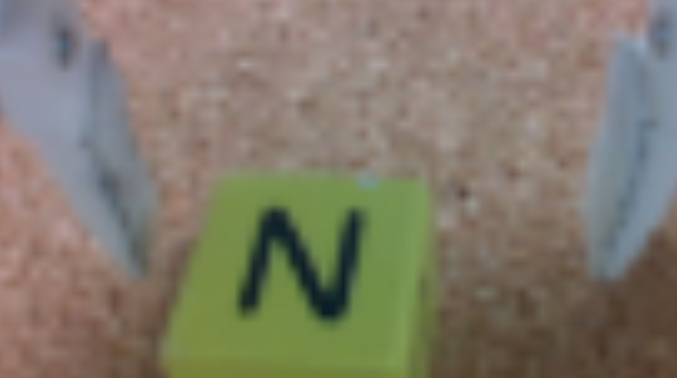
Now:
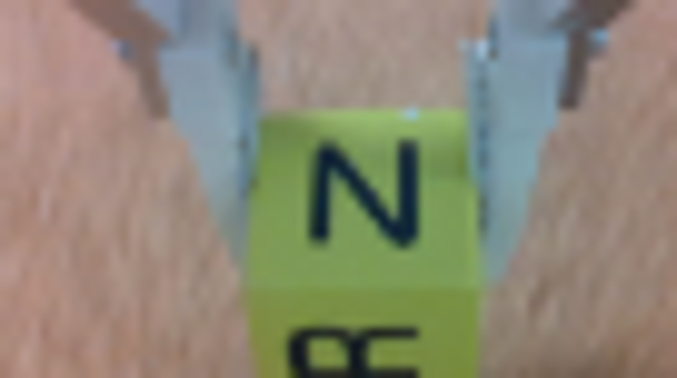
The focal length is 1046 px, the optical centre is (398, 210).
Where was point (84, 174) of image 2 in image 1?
[126, 42]
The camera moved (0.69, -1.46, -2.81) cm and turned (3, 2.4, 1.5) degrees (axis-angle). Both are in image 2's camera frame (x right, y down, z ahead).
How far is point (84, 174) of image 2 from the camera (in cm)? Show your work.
Match in image 1: (126, 42)
Lens distortion: small
With the camera's turn undone = (126, 42) rotated by (-3, -2.4, -1.5) degrees = (77, 104)
Parallax in y = 104 - 174 = -70 px
Pixels from centre = 104 - 210 = -106 px
Depth = (focal length * move down - pixels from centre * move ahead) / parallax = (1046 * (-1.46) - (-106) * (-2.81)) / (-70) = (-1527.16 - 297.86) / (-70) = -1825.02 / (-70) = 26.1 cm
